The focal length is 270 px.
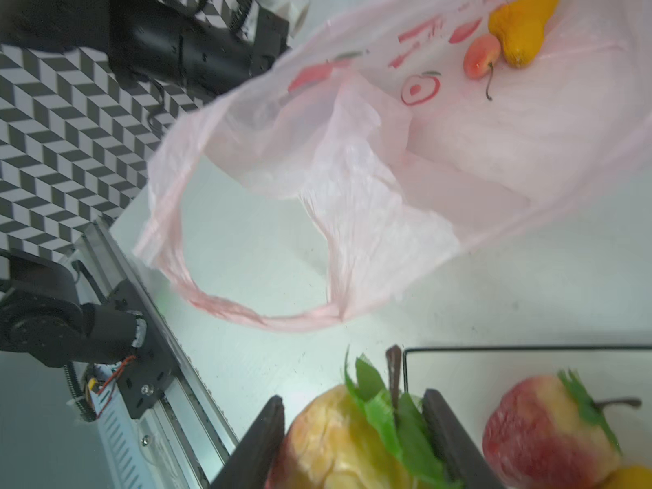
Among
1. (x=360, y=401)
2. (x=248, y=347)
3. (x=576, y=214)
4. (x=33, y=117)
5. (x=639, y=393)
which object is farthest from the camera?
(x=33, y=117)

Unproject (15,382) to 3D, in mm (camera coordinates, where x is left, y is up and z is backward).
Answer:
(469, -195, -415)

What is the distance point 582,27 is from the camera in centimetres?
29.4

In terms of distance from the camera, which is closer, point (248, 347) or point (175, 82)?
point (175, 82)

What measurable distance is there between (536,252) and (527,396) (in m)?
0.115

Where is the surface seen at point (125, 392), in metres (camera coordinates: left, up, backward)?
(0.240, -0.165, -0.328)

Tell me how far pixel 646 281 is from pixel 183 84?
1.299 ft

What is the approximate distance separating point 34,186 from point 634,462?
0.786 m

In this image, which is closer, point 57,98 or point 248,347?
point 248,347

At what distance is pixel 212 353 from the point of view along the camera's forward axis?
0.305m

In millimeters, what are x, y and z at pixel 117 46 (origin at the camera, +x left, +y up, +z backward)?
(168, 150, -221)

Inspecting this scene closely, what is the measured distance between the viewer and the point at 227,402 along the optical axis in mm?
278

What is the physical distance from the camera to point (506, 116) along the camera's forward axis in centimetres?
28.7

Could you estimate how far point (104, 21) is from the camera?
20.6 centimetres

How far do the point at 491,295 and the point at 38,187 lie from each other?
698 millimetres

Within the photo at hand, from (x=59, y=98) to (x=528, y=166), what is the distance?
0.658m

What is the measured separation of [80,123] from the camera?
46.7 centimetres

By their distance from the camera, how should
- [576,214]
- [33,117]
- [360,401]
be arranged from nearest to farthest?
[360,401], [576,214], [33,117]

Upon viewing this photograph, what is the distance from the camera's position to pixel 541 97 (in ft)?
0.924

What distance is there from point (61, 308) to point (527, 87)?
0.527m

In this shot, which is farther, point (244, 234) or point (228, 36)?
point (244, 234)

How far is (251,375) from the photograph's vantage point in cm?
28.1

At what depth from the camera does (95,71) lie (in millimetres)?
448
